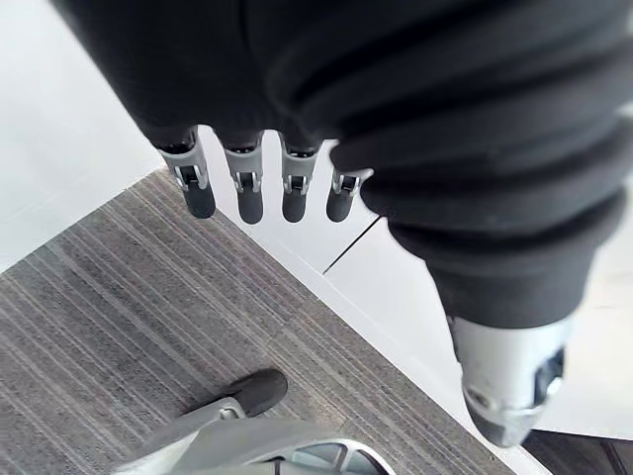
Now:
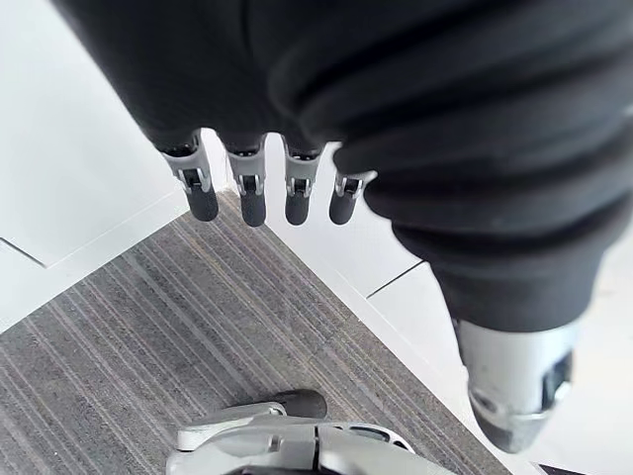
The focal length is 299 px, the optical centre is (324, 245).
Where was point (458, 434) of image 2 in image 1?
[421, 404]
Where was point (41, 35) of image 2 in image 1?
out of view
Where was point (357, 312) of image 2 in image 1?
[315, 290]
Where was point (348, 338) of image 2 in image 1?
[308, 318]
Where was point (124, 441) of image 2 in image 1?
[62, 449]
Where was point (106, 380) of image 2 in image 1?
[36, 384]
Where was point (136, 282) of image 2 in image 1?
[65, 274]
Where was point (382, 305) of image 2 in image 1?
[338, 280]
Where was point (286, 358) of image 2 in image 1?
[242, 344]
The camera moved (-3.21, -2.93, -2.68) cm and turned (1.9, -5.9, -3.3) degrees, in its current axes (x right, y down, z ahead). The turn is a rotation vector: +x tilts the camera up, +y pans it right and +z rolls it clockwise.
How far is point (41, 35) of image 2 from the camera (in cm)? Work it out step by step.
Same point in image 1: out of view, so can't triangulate
Depth ≈ 24.5 cm
